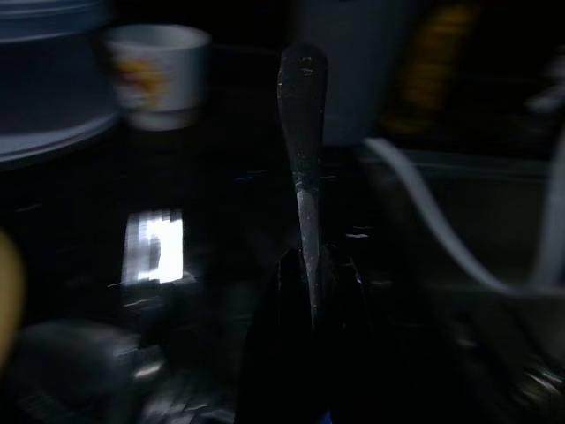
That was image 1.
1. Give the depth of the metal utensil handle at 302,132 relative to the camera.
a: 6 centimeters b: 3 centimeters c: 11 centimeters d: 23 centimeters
c
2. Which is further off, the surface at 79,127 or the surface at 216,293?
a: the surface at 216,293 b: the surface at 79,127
b
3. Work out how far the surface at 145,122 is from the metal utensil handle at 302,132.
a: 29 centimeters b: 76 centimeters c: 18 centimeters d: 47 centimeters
a
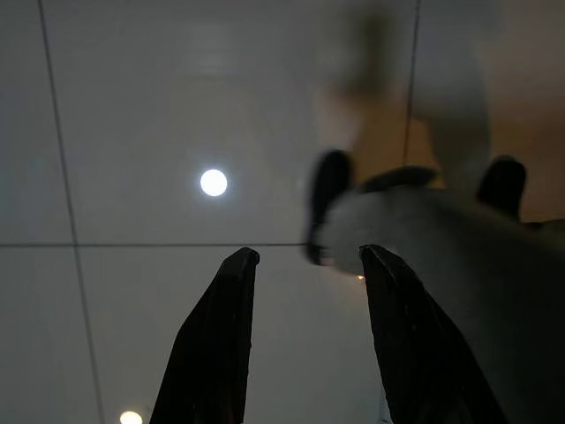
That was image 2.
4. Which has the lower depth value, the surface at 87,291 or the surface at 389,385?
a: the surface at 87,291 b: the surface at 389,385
b
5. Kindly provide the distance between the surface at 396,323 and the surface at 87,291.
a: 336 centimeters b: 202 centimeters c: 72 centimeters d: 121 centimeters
c
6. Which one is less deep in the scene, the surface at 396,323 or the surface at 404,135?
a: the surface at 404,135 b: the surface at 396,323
b
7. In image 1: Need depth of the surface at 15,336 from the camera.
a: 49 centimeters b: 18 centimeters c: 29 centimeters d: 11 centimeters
b
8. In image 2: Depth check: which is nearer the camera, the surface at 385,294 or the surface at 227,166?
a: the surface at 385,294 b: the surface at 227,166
a
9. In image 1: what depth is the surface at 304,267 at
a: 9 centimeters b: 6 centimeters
a
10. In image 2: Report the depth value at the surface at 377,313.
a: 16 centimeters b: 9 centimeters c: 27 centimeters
b
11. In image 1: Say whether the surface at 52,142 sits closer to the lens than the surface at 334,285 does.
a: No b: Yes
a
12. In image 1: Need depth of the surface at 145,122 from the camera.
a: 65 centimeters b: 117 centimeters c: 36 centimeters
c
